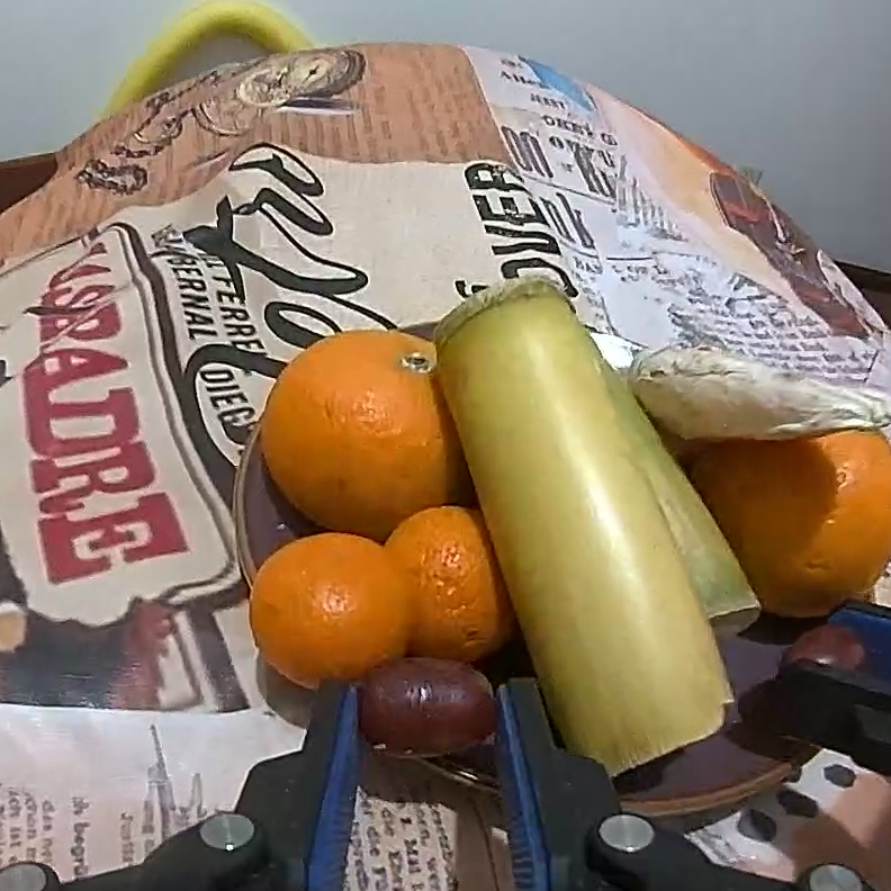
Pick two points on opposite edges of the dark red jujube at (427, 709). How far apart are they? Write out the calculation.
True span ≈ 1.8 cm
Edge pixels: (427, 658), (427, 757)
Span in pixels = 757 − 658 = 99 px
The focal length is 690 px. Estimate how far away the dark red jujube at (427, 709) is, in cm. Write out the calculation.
Distance from the camera = focal length × true span ÷ span in pixels = 690 × 1.8 ÷ 99 = 12.5 cm
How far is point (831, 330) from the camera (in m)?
0.345
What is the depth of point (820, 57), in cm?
120.5
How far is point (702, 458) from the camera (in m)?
0.176
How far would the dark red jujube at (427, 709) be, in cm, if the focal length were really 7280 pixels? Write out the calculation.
Distance from the camera = focal length × true span ÷ span in pixels = 7280 × 1.8 ÷ 99 = 132.4 cm
